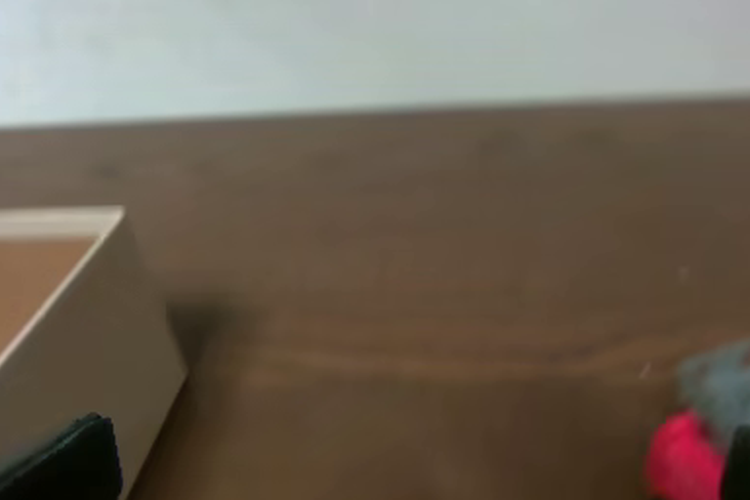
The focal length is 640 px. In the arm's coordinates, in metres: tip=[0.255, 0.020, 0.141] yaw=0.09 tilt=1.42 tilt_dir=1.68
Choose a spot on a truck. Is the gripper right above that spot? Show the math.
Truck: pixel (688, 471)
Spot straight below the gripper: below the picture
Error right in the picture ~ 0.076 m
Error up in the picture ~ 0.070 m
Picture right, in the arm's axes = (cos(yaw), sin(yaw)) = (cos(0.09), sin(0.09)) = (0.996, 0.090)
Picture up, in the arm's axes = (-sin(yaw), cos(yaw)) = (-0.090, 0.996)
Move = error right * picture right + error up * picture up = 0.076 * (0.996, 0.090) + 0.070 * (-0.090, 0.996) = (0.069, 0.077) m
New position = tip + move = (0.255, 0.020) + (0.069, 0.077) = (0.324, 0.097) m
Length of the move = sqrt(0.069**2 + 0.077**2) = 0.103 m
Lined up (within 0.02 m)? 0.103 >= 0.02, so no
